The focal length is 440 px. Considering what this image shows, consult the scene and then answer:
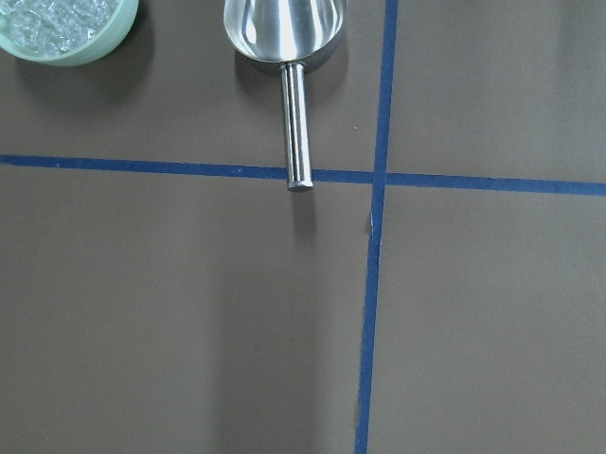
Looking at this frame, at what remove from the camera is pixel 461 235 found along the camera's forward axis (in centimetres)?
35.2

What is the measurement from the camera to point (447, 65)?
14.08 inches

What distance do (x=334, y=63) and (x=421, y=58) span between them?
7.2cm

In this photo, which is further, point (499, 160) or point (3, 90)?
point (3, 90)

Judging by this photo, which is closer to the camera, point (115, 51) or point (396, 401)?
point (396, 401)

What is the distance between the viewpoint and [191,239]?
37.9 centimetres

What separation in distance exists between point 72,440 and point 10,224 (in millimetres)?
202

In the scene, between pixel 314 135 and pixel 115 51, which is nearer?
pixel 314 135

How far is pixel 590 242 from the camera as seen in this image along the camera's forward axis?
340 mm

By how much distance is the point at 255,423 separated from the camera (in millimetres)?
367

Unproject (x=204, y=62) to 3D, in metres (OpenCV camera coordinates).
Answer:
(-0.088, -0.142, 0.383)

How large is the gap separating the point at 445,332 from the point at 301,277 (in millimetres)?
124

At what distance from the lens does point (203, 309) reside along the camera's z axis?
0.376 meters

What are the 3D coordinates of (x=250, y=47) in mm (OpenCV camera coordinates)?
(-42, -140, 345)

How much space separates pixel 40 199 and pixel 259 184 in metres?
0.204

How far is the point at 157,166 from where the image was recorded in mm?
385

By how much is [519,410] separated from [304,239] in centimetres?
21.6

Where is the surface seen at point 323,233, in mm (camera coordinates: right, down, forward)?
(16, 6, 366)

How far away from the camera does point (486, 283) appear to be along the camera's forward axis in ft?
1.143

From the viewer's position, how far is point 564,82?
346mm

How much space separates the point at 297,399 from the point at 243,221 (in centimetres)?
15.5
